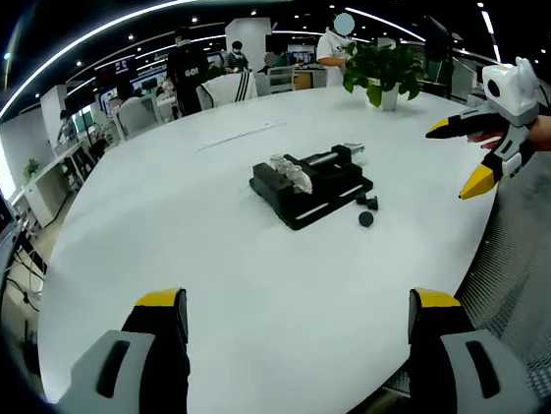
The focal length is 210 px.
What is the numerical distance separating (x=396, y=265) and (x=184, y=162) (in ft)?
1.553

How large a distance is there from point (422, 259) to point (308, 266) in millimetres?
129

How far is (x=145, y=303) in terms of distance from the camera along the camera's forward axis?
0.263ft

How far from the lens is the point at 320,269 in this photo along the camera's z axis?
19.9 cm

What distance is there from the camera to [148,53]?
365.2 cm

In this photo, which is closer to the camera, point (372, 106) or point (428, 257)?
point (428, 257)

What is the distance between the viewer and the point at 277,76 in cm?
269.1

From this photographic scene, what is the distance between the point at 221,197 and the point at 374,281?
0.816 ft

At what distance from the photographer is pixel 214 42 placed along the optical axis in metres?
4.247

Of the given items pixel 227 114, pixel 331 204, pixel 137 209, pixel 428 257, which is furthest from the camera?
pixel 227 114

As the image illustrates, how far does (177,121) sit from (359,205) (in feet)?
3.256

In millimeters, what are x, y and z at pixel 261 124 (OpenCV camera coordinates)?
(-46, -258, 617)

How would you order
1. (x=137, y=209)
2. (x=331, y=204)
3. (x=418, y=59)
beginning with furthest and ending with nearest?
(x=418, y=59) → (x=137, y=209) → (x=331, y=204)

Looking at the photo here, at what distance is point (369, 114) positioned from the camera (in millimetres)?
627

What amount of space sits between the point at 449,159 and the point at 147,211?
634 millimetres

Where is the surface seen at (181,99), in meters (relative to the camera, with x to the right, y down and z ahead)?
(-1.084, -1.181, 1.940)

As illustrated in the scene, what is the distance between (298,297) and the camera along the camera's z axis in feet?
0.588

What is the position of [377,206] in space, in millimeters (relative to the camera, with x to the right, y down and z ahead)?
(135, -1, 252)

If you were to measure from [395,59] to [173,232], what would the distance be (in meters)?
0.834

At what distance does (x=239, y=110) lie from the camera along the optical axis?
837mm

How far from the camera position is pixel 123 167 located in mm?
532

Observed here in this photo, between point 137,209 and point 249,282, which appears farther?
point 137,209

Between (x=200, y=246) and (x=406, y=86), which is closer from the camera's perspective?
(x=200, y=246)
